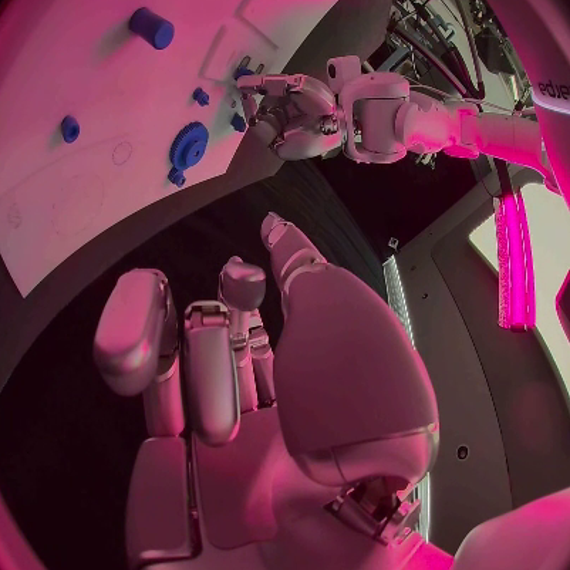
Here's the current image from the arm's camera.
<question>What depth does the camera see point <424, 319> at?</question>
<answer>64.4 in</answer>
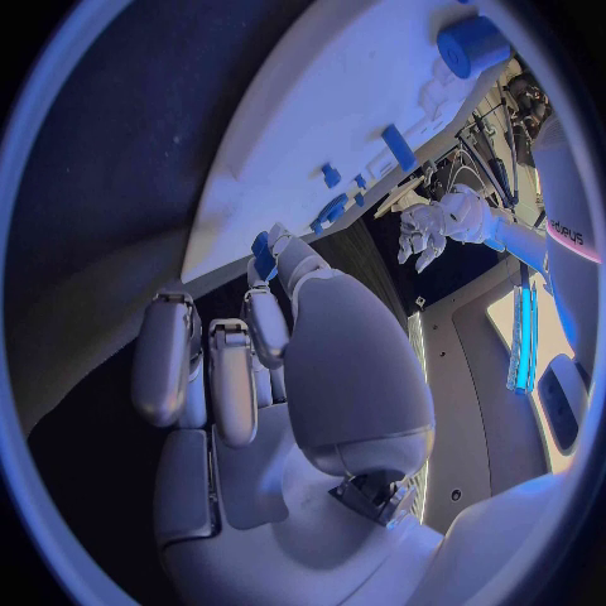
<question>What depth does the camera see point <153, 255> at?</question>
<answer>3.7 in</answer>
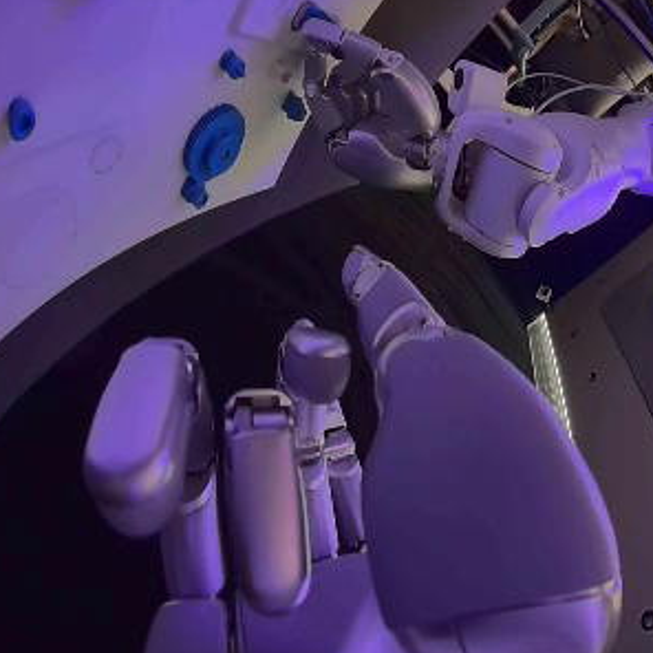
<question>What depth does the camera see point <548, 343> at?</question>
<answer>83.5 in</answer>
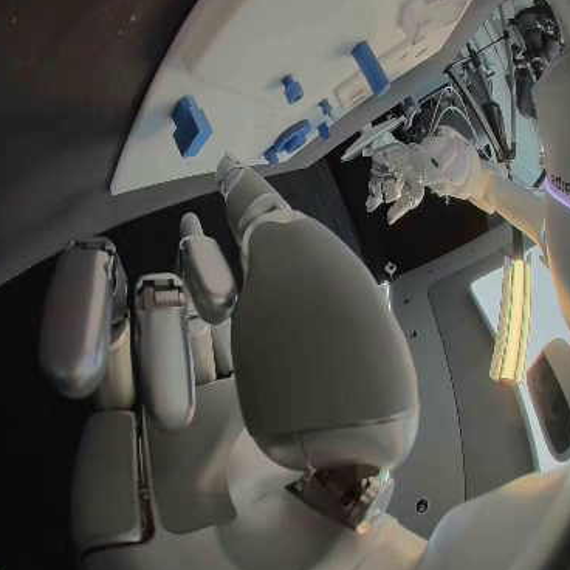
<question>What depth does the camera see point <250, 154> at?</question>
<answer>10.4 in</answer>
